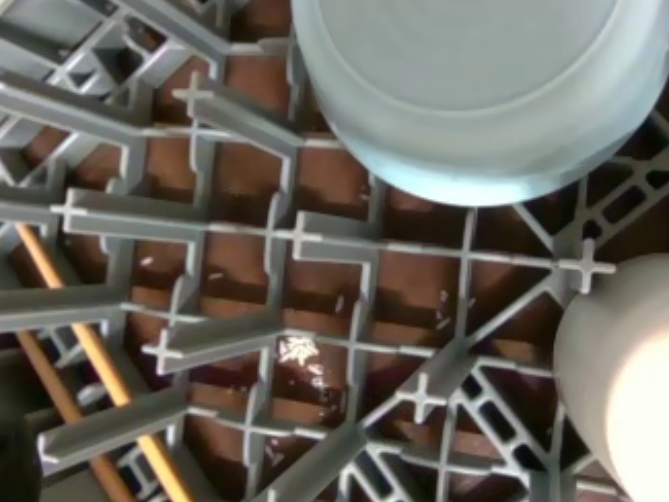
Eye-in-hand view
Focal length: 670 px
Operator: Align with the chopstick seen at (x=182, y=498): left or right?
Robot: Going by the photo, left.
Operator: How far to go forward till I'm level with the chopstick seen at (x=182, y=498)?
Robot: 0.120 metres in the pointing direction.
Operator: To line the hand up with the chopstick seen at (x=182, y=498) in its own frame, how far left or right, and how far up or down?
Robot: Go 0.069 metres to the left and 0.135 metres down.
